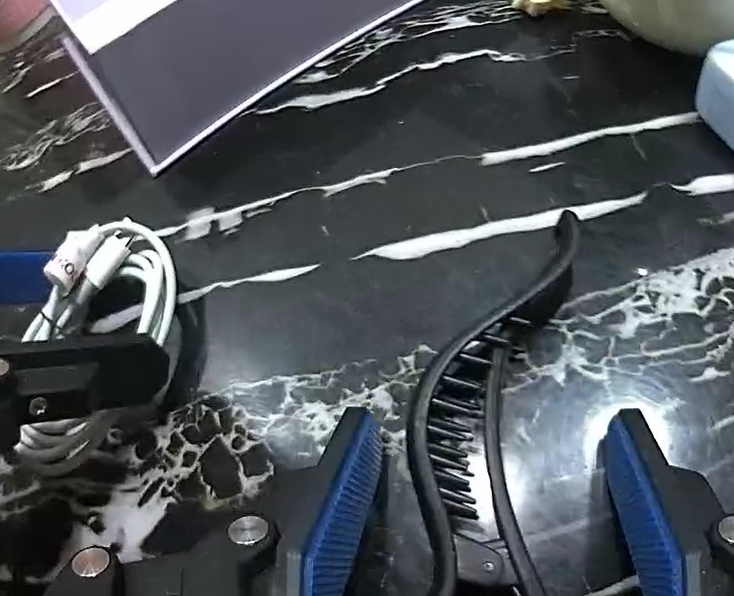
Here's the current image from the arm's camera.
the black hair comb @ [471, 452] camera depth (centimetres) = 13
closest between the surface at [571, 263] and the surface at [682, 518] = surface at [682, 518]
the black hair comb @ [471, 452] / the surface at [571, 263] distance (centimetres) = 6
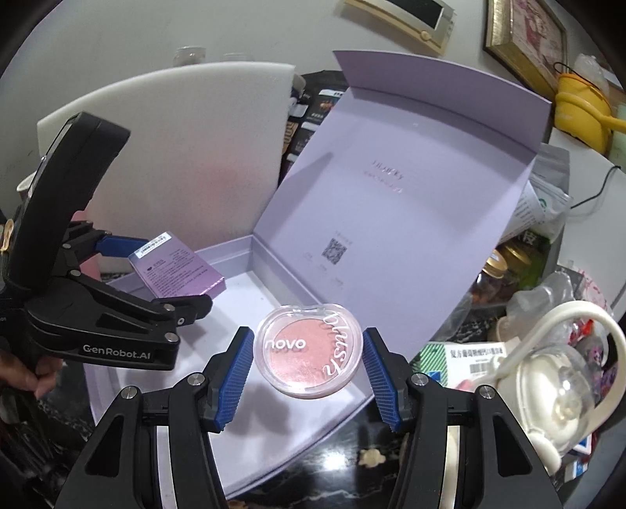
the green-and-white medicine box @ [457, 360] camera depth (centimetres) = 16
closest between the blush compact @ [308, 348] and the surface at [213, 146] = blush compact @ [308, 348]
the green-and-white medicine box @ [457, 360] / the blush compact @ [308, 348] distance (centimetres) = 14
